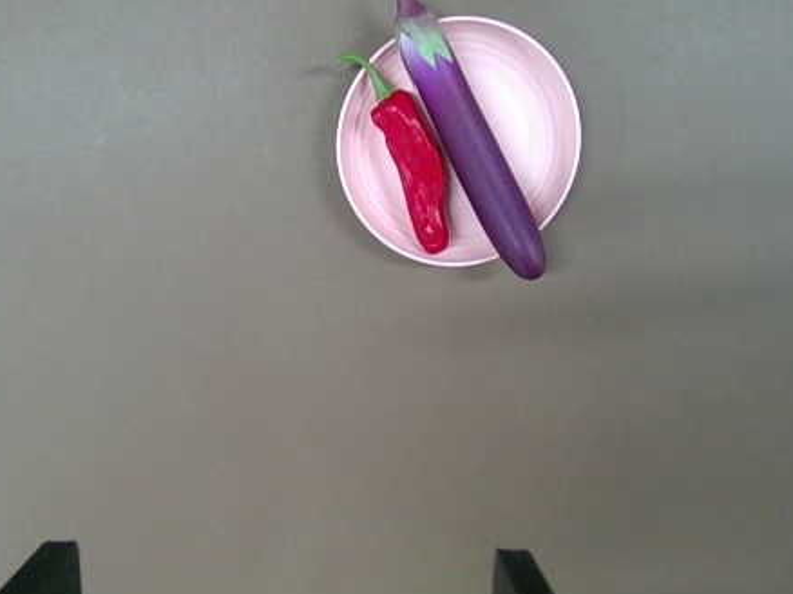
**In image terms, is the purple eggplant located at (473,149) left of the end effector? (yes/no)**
No

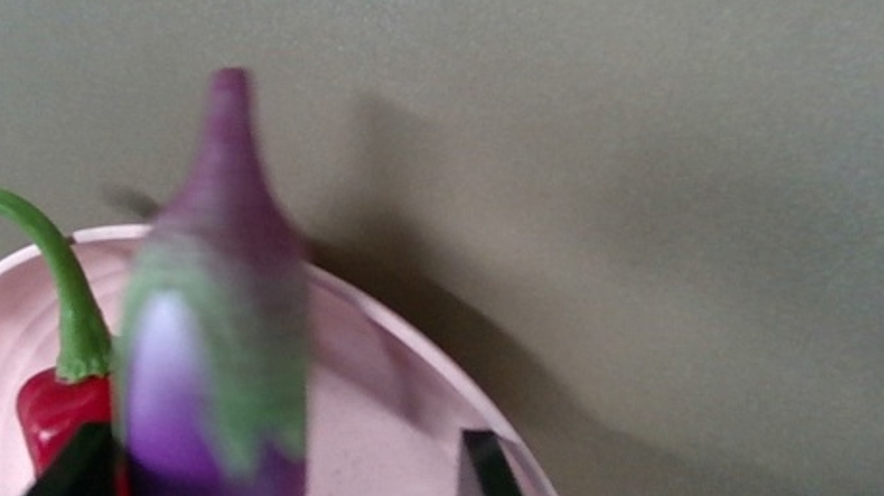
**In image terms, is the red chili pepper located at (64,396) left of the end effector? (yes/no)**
Yes

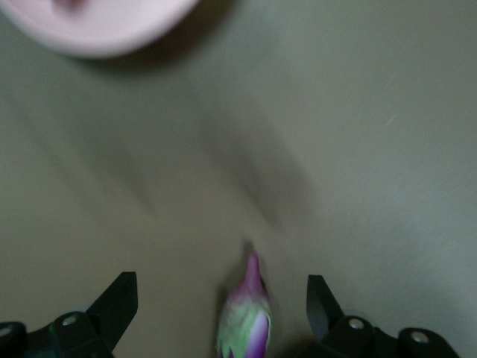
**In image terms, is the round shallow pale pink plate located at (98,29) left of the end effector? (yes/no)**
Yes

